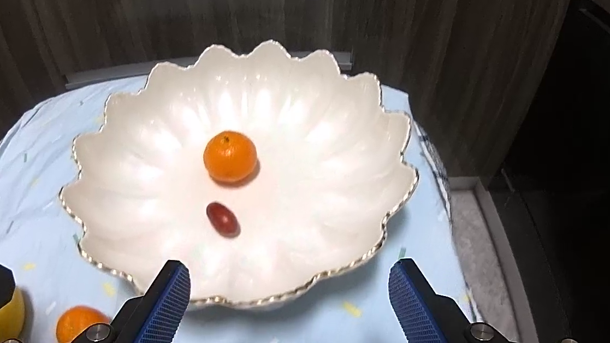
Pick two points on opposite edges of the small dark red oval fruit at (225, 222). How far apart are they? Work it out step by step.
True size ≈ 3.3 cm
Edge pixels: (208, 205), (237, 234)
Apparent size = √((237 - 208)² + (234 - 205)²) = 41 px
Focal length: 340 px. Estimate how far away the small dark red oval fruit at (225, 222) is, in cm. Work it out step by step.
Distance = focal length × true size / apparent size = 340 × 3.3 / 41 = 27.4 cm
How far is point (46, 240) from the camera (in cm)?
26.0
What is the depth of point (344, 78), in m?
0.32
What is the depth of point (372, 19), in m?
0.51
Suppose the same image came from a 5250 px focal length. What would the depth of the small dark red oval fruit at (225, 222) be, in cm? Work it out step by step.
Distance = focal length × true size / apparent size = 5250 × 3.3 / 41 = 422.6 cm
